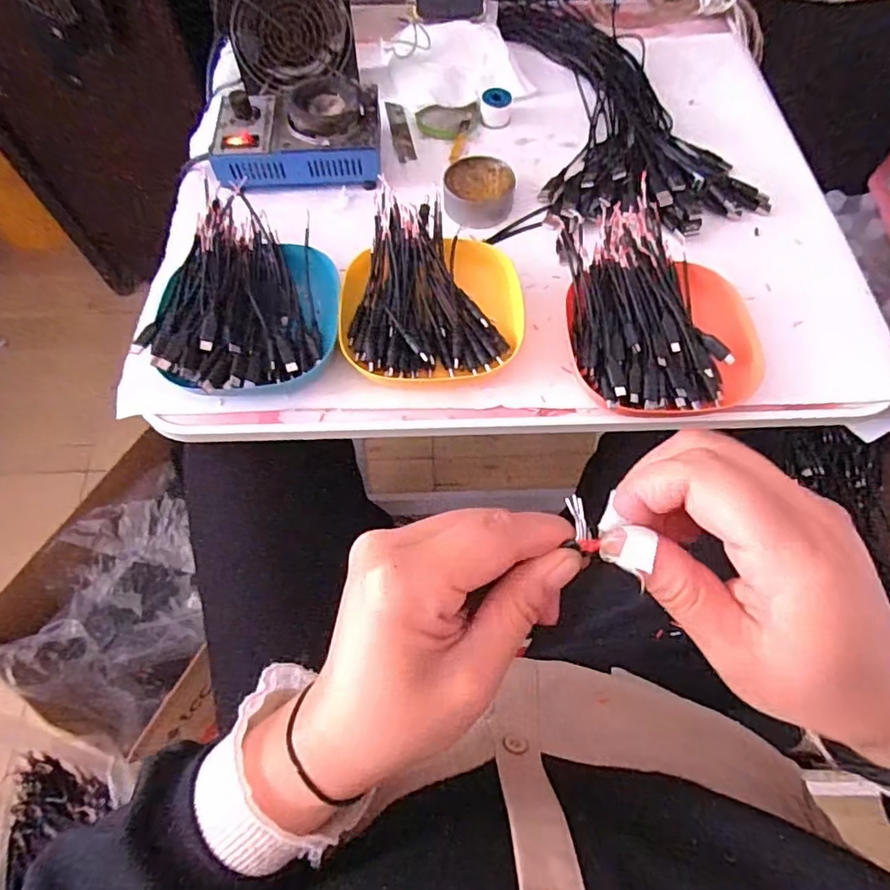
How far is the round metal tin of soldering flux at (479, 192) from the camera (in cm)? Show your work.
Endpoints: (479, 156), (479, 229)
Actual span ~ 6.7 cm
Span in pixels = 229 - 156 = 73 px
Focal length ~ 570 px
Distance = focal length * actual span / span in pixels = 570 * 6.7 / 73 = 52.3 cm
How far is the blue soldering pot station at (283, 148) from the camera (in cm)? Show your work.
Endpoints: (208, 148), (380, 142)
Actual span ~ 15.8 cm
Span in pixels = sqrt((380 - 208)**2 + (148 - 142)**2) = 172 px
Distance = focal length * actual span / span in pixels = 570 * 15.8 / 172 = 52.4 cm
